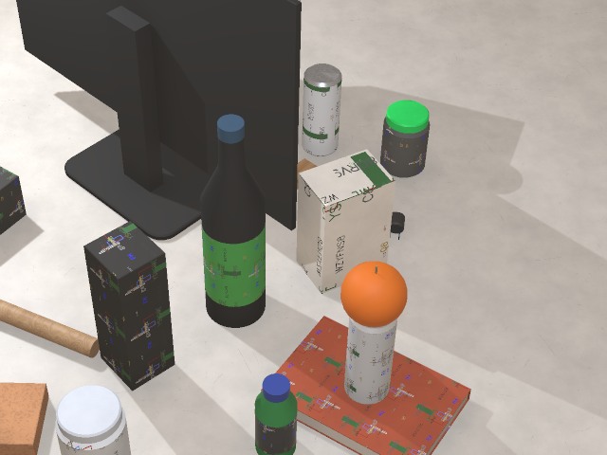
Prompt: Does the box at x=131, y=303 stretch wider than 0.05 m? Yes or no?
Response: Yes.

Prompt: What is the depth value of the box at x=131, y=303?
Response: It's 1.30 m away.

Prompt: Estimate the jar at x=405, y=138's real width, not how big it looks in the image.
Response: The jar at x=405, y=138: about 0.06 m.

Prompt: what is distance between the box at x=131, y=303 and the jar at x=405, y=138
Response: That's roughly 0.51 m.

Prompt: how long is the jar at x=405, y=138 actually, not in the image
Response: Around 0.11 m, longest side.

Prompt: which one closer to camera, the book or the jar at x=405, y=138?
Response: Going with the book.

